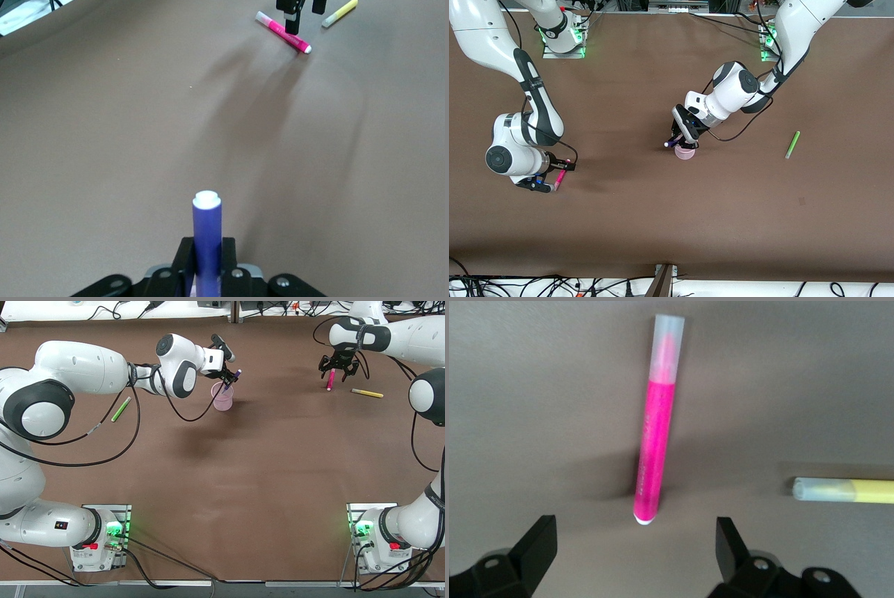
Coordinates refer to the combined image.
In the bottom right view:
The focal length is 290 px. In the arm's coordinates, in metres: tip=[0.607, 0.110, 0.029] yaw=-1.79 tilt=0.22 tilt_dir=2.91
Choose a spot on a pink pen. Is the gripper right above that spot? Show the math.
Pink pen: at (658, 452)
Spot straight below the gripper: (641, 503)
Gap right in the picture ≈ 0.012 m
Gap up in the picture ≈ 0.035 m
Picture right, in the arm's axes = (cos(yaw), sin(yaw)) = (cos(-1.79), sin(-1.79)) = (-0.217, -0.976)
Picture up, in the arm's axes = (-sin(yaw), cos(yaw)) = (0.976, -0.217)
Move = gap right × picture right + gap up × picture up = 0.012 × (-0.217, -0.976) + 0.035 × (0.976, -0.217) = (0.032, -0.019) m
Target = tip + move = (0.607, 0.110) + (0.032, -0.019) = (0.639, 0.091) m
Distance to move = √(0.032² + (-0.019)²) = 0.037 m
Lined up (within 0.02 m)? 0.037 ≥ 0.02, so no
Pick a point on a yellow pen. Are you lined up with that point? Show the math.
Yellow pen: at (846, 490)
Spot straight below the gripper: (641, 503)
Gap right in the picture ≈ 0.137 m
Gap up in the picture ≈ 0.003 m
Picture right, in the arm's axes = (cos(yaw), sin(yaw)) = (cos(-1.79), sin(-1.79)) = (-0.217, -0.976)
Picture up, in the arm's axes = (-sin(yaw), cos(yaw)) = (0.976, -0.217)
Move = gap right × picture right + gap up × picture up = 0.137 × (-0.217, -0.976) + 0.003 × (0.976, -0.217) = (-0.027, -0.134) m
Target = tip + move = (0.607, 0.110) + (-0.027, -0.134) = (0.580, -0.024) m
Distance to move = √((-0.027)² + (-0.134)²) = 0.137 m
Lined up (within 0.02 m)? 0.137 ≥ 0.02, so no
